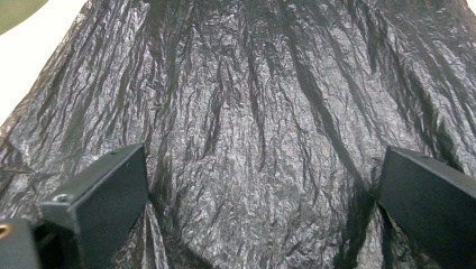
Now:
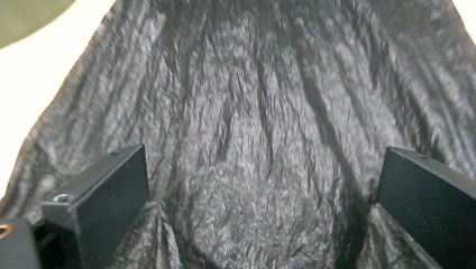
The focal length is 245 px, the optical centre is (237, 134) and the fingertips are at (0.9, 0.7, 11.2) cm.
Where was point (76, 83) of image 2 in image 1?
[53, 76]
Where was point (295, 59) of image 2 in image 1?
[288, 46]
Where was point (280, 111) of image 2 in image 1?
[272, 100]
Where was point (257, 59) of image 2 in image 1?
[247, 47]
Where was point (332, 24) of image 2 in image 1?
[327, 6]
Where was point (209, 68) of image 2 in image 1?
[196, 58]
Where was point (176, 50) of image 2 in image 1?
[162, 40]
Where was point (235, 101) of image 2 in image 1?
[224, 91]
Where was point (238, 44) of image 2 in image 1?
[227, 32]
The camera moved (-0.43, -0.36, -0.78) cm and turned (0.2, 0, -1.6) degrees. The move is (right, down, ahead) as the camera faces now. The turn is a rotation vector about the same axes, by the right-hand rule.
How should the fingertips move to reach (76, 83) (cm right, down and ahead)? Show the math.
In image 1: (53, 76)
Lens distortion: small
Without the rotation = (53, 76) rotated by (-0.2, 0, 1.6) degrees = (55, 72)
Parallax in x = 55 - 76 = -21 px
Pixels from centre = 55 - 237 = -182 px
Depth = (focal length · move right - pixels from centre · move ahead) / parallax = (245 · (-0.43) - (-182) · (-0.78)) / (-21) = (-105.35 - 141.96) / (-21) = -247.31 / (-21) = 11.8 cm
Right of the camera = (x - centre x) · depth / focal length = (76 - 237) · 11.8 / 245 = -7.8 cm
Down from the camera = (y - centre y) · depth / focal length = (83 - 134) · 11.8 / 245 = -2.5 cm
Offset = (right, down, depth) - fingertips = (-7.8, -2.5, 11.8) - (0.9, 0.7, 11.2) = (-8.7, -3.2, 0.6) cm
Would closing now pinch that exact spot? no
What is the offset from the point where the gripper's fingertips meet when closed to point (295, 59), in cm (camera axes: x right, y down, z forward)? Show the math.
In image 1: (288, 46)
Lens distortion: small
Without the rotation = (288, 46) rotated by (-0.2, 0, 1.6) degrees = (290, 48)
Parallax in y = 48 - 59 = -11 px
Pixels from centre = 48 - 134 = -86 px
Depth = (focal length · move down - pixels from centre · move ahead) / parallax = (245 · (-0.36) - (-86) · (-0.78)) / (-11) = (-88.2 - 67.08) / (-11) = -155.28 / (-11) = 14.1 cm
Right of the camera = (x - centre x) · depth / focal length = (295 - 237) · 14.1 / 245 = 3.3 cm
Down from the camera = (y - centre y) · depth / focal length = (59 - 134) · 14.1 / 245 = -4.3 cm
Offset = (right, down, depth) - fingertips = (3.3, -4.3, 14.1) - (0.9, 0.7, 11.2) = (2.4, -5.0, 2.9) cm
Would closing now pinch that exact spot? no
